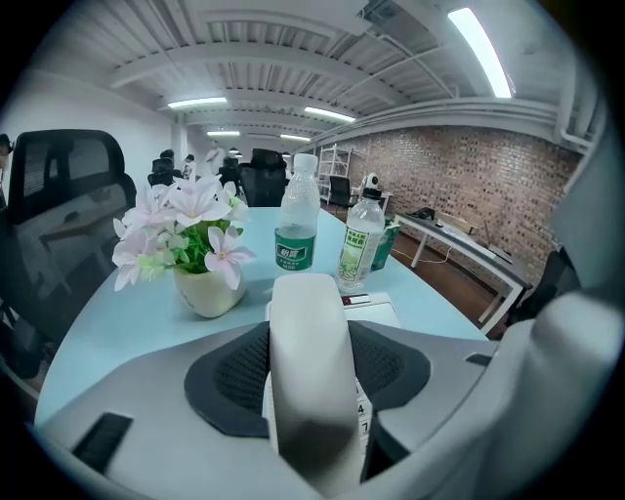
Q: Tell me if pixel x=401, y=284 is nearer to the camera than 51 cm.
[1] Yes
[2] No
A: [1]
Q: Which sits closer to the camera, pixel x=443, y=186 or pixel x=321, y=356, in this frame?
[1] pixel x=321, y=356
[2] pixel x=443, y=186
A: [1]
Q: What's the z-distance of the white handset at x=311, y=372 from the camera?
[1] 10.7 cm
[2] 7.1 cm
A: [2]
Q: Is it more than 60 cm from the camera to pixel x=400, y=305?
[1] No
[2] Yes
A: [1]
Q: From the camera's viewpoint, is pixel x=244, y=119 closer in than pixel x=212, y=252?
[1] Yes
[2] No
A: [2]
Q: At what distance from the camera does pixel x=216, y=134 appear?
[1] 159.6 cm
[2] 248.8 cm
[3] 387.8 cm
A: [3]
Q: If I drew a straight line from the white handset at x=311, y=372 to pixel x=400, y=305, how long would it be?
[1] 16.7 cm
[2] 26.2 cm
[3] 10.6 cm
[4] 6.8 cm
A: [2]
